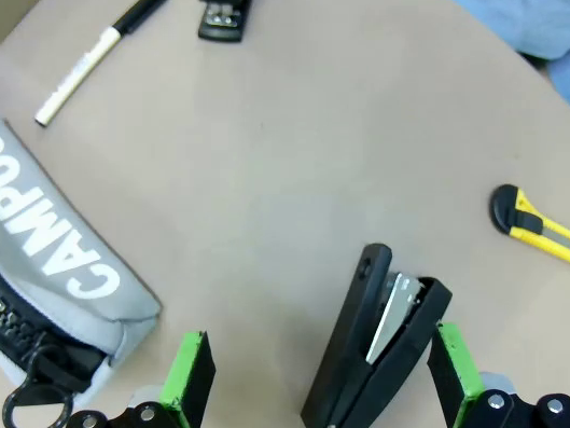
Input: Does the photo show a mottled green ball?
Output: No
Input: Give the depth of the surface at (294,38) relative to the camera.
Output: 0.272 meters
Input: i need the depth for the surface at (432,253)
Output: 0.256 meters
